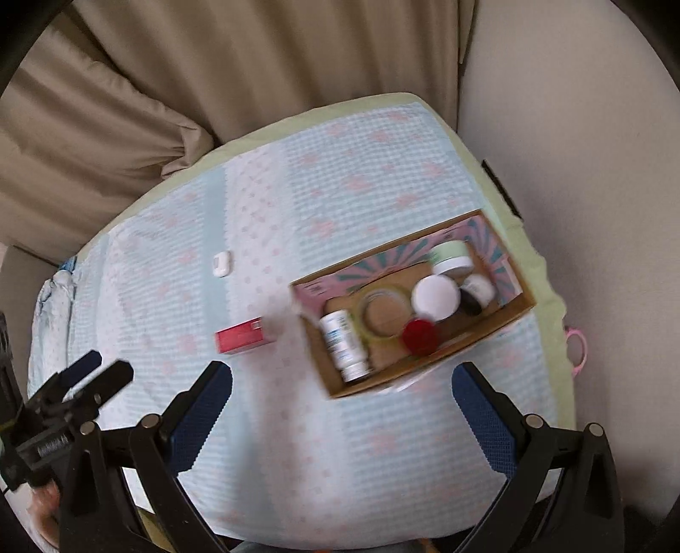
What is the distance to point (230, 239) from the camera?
1.771ft

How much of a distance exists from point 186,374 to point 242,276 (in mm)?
244

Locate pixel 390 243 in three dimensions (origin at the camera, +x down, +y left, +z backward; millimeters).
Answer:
(-63, -69, -355)

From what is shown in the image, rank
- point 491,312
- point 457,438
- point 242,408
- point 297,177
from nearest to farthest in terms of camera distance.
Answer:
point 457,438 → point 491,312 → point 242,408 → point 297,177

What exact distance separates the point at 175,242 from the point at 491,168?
3.072ft

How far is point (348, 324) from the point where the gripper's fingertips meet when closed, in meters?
0.261

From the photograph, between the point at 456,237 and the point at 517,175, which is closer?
the point at 456,237

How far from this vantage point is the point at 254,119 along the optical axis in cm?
68.0

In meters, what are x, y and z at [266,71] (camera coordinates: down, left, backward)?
(-0.606, 0.209, -0.516)

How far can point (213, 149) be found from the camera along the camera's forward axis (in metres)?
0.705

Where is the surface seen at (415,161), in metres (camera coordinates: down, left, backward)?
(-0.275, -0.159, -0.498)

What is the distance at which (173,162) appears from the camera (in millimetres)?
685

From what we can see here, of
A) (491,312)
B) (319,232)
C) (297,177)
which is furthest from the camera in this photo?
(297,177)

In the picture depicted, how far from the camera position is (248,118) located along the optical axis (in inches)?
26.14

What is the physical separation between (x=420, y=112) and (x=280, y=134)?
0.377m

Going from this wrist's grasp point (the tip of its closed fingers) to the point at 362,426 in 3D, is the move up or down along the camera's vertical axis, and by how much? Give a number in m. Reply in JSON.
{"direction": "down", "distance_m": 0.181}

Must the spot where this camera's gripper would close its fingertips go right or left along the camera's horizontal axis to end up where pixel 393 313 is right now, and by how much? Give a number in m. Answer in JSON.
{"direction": "right", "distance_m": 0.081}

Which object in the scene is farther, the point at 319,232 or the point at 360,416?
the point at 319,232

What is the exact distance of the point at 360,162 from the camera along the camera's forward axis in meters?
0.526

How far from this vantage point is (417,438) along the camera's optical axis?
0.349 meters

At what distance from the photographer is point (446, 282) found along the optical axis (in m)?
0.362

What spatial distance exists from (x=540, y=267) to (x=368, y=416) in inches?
16.66

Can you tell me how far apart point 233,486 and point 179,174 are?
2.893ft

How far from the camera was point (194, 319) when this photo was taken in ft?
1.630

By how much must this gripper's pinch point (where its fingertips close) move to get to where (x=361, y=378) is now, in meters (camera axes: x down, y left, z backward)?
(0.097, -0.029, -0.247)

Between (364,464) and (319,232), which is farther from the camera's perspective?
(319,232)

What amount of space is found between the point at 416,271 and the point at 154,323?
0.599 metres
